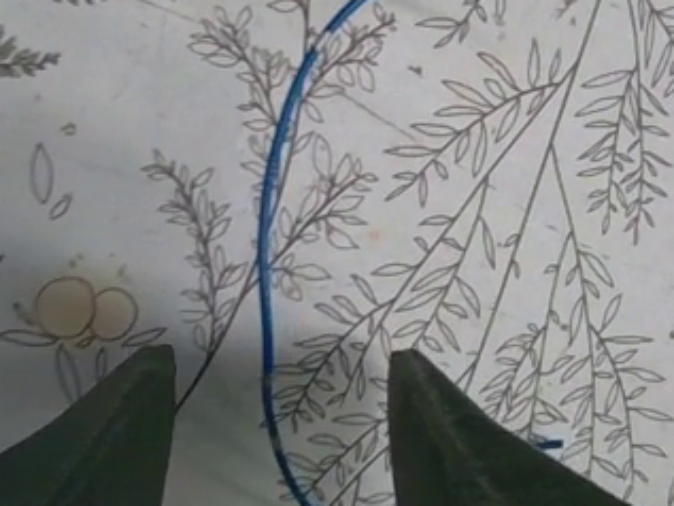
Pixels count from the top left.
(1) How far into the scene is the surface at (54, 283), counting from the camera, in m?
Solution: It's 0.147 m away.
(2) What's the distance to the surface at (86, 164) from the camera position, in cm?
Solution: 14.8 cm.
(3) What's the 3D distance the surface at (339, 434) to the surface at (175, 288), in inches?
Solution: Best guess: 1.5 in.
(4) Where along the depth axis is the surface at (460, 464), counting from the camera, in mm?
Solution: The depth is 96 mm.
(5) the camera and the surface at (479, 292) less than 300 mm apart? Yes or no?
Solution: yes
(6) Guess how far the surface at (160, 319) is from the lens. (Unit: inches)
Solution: The surface at (160, 319) sits about 6.0 in away.
